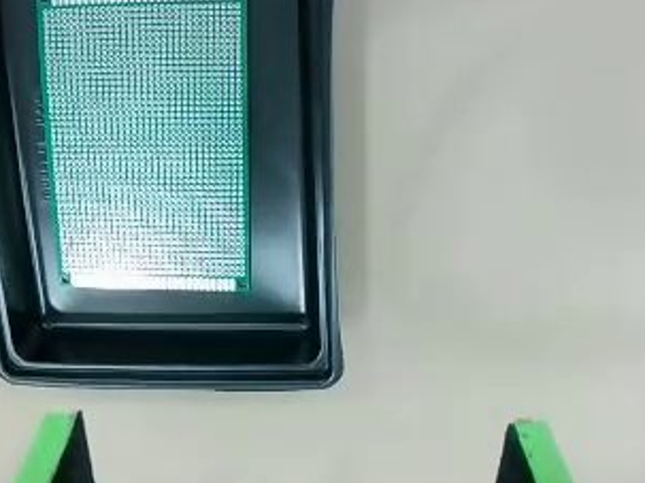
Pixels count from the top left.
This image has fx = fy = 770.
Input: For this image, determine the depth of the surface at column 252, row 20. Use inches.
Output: 10.6
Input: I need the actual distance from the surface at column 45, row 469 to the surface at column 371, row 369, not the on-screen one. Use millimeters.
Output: 216
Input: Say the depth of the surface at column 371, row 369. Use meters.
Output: 0.318
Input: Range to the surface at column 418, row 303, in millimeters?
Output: 308
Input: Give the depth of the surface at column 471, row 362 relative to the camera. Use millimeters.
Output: 317
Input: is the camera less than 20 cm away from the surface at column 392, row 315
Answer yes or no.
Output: No.
